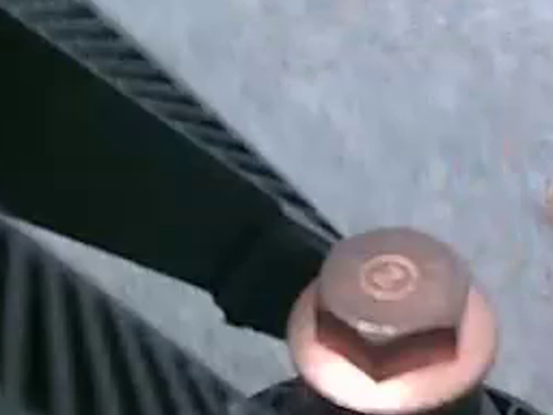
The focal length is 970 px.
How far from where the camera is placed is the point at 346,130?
1.193ft

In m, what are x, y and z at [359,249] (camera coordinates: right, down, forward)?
(0.009, 0.005, 0.108)

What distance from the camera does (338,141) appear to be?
14.10 inches

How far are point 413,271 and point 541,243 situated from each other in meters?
0.245

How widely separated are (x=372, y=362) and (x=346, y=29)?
0.318 meters

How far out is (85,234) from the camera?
0.364ft

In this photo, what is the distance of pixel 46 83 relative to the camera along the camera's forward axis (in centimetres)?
10.2

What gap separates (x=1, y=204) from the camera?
0.356 feet

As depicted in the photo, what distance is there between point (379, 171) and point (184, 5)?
4.29 inches

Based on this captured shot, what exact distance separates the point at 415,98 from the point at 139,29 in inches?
4.22

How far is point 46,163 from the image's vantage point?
0.106m

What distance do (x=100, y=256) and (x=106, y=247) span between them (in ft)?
0.658

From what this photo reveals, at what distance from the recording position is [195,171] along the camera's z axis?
0.350 feet

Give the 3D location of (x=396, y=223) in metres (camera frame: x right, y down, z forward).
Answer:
(0.041, 0.006, 0.334)

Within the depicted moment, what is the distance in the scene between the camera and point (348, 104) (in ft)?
1.226

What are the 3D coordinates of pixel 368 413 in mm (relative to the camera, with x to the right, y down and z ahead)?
(10, 22, 105)

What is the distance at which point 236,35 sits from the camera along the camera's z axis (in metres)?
0.391
